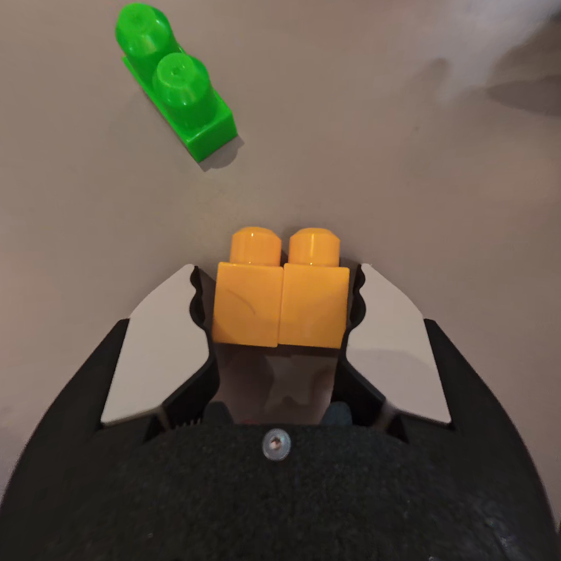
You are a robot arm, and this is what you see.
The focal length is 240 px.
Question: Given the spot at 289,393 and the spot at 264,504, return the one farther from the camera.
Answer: the spot at 289,393

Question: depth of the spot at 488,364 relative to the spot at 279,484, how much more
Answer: approximately 96mm

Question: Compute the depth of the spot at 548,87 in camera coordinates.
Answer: approximately 152mm

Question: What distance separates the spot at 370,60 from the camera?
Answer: approximately 153mm

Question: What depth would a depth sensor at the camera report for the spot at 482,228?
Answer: approximately 145mm

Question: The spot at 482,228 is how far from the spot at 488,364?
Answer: approximately 82mm

